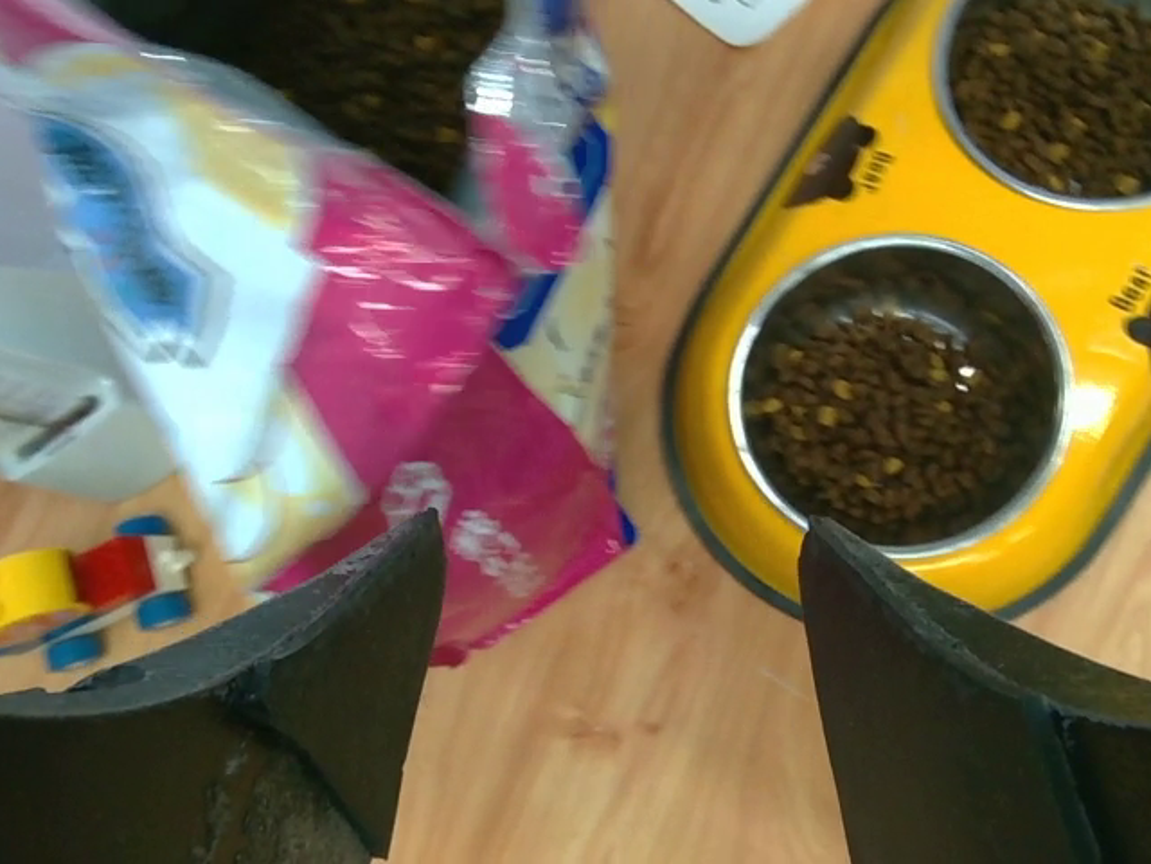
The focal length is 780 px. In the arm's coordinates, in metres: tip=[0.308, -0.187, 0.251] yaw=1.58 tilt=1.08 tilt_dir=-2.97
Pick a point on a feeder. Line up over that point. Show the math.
Feeder: at (1083, 288)
Spot straight below the gripper: (753, 553)
Error right in the picture ≈ 0.139 m
Error up in the picture ≈ 0.108 m
Picture right, in the arm's axes = (cos(yaw), sin(yaw)) = (cos(1.58), sin(1.58)) = (-0.009, 1.000)
Picture up, in the arm's axes = (-sin(yaw), cos(yaw)) = (-1.000, -0.009)
Move = error right × picture right + error up × picture up = 0.139 × (-0.009, 1.000) + 0.108 × (-1.000, -0.009) = (-0.109, 0.138) m
New position = tip + move = (0.308, -0.187) + (-0.109, 0.138) = (0.199, -0.049) m
Distance to move = √((-0.109)² + 0.138²) = 0.176 m
Lined up already (within 0.02 m)? 0.176 ≥ 0.02, so no
